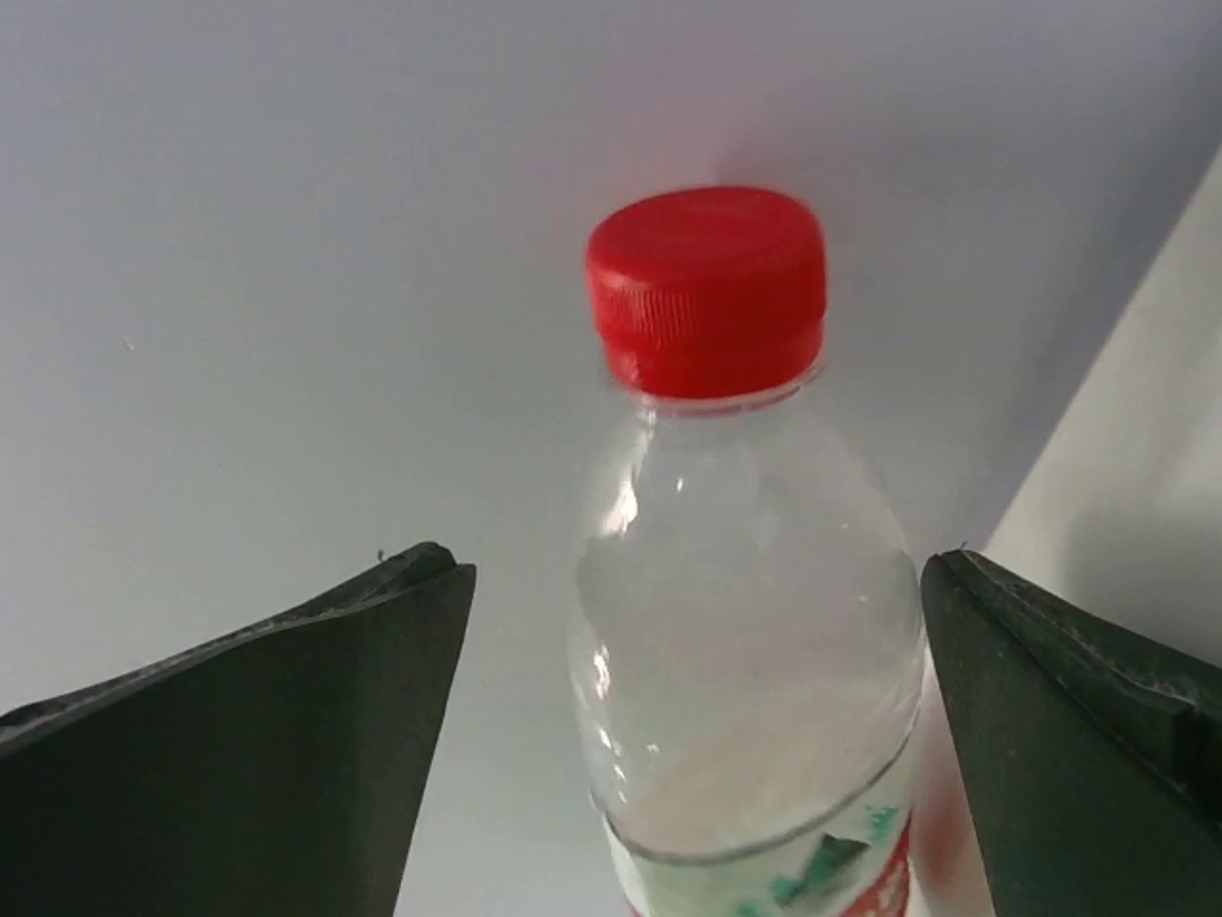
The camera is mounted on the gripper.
**Question:** Does the red cap at 703,262 have a width smaller than 7 centimeters?
**Answer:** Yes.

**Question:** Using the red cap at 703,262 as the anchor, which vertical direction in the image is the bottle? Answer up or down.
**Answer:** Down.

